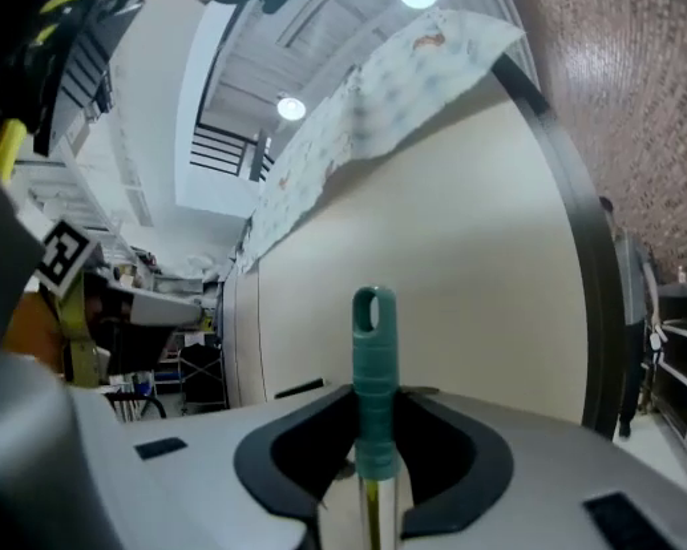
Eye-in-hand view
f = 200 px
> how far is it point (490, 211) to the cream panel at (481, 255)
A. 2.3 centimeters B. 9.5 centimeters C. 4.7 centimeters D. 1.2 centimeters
C.
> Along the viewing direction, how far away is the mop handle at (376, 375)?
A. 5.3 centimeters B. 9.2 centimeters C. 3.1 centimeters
B.
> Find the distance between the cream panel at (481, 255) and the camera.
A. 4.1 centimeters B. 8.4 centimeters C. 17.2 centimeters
C.
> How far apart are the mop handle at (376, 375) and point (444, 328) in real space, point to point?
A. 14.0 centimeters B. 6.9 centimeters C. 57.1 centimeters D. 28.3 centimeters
A.
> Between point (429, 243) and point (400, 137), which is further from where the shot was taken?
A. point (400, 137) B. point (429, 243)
A.
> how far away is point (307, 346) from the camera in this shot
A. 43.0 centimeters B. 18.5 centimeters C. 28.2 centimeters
A.
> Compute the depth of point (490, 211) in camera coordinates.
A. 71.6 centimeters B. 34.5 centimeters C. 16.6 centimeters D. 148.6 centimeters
C.
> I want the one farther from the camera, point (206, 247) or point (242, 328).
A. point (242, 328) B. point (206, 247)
B.
